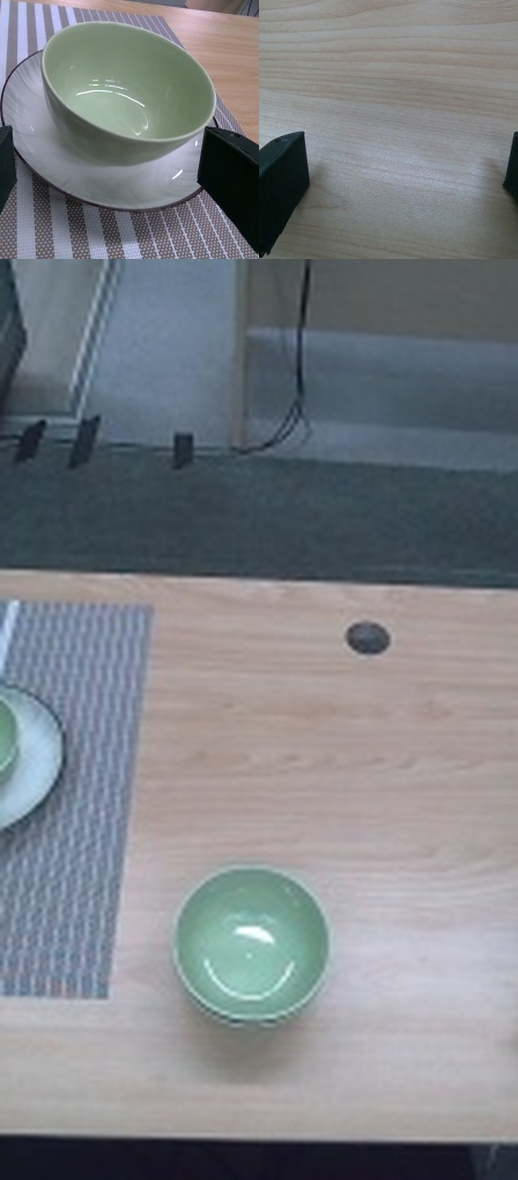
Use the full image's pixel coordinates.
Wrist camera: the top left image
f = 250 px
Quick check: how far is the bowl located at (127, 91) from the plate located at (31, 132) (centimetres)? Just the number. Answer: 9.5
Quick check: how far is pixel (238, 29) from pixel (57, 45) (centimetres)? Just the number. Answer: 40.3
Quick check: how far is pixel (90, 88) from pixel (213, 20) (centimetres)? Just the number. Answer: 34.5
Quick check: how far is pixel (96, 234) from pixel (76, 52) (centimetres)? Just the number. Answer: 13.8
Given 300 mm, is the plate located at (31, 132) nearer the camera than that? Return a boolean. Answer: true
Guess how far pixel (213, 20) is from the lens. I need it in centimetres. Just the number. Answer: 47.3
